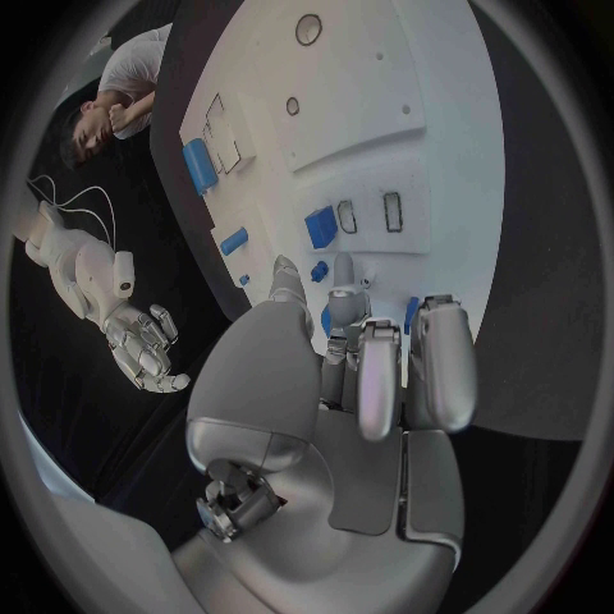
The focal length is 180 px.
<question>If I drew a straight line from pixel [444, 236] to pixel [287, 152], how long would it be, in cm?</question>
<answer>Estimated: 13.3 cm.</answer>
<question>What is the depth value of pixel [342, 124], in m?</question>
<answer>Estimated at 0.091 m.</answer>
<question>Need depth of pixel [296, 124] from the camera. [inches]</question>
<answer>Its depth is about 4.2 in.</answer>
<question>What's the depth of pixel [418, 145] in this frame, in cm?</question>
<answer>7.7 cm from the camera.</answer>
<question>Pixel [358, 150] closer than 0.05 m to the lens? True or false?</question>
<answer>false</answer>
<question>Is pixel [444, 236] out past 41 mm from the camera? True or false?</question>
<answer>true</answer>
